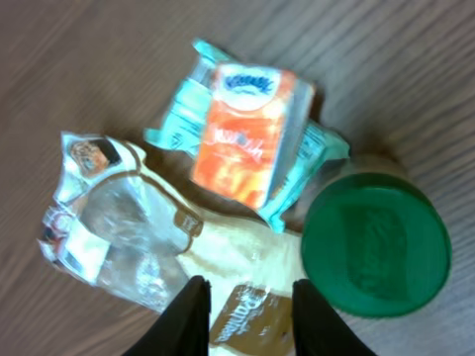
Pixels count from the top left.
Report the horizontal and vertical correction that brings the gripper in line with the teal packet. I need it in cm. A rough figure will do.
4 centimetres to the right and 1 centimetre up
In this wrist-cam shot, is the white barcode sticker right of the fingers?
No
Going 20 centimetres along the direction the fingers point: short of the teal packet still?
No
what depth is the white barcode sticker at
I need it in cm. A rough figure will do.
Approximately 22 centimetres
